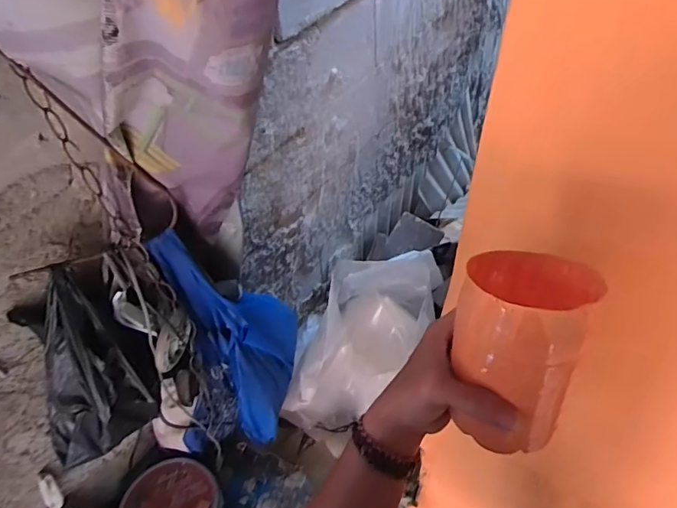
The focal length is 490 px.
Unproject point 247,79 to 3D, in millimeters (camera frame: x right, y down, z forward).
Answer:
(-83, -160, 446)

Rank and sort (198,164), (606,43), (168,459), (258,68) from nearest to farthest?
(606,43)
(258,68)
(198,164)
(168,459)

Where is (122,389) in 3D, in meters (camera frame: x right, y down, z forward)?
(-0.324, 0.202, 0.728)

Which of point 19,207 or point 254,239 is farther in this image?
point 254,239

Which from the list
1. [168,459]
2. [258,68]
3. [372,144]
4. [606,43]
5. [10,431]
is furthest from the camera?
[372,144]

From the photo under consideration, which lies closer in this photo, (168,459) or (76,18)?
(76,18)

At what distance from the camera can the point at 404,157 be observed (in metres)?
1.611

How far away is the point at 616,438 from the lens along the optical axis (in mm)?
575

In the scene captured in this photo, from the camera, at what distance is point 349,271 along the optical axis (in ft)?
3.480

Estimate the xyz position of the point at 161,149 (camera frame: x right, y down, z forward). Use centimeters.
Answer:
(-22.0, -13.0, 60.5)

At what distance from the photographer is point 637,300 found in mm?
411

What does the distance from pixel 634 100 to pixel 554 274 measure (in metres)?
0.129

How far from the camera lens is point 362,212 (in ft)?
5.021

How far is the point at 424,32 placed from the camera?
1386 millimetres

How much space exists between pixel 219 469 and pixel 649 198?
93.6 cm

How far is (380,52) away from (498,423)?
110.5cm

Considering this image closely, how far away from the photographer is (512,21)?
13.29 inches

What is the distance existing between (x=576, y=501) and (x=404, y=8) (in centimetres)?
114.6

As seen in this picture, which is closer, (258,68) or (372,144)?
(258,68)

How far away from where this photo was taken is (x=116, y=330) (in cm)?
74.2

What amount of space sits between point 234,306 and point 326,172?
0.502 meters

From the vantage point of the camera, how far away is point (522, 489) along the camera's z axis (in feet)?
2.500

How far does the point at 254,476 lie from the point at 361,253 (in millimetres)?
800
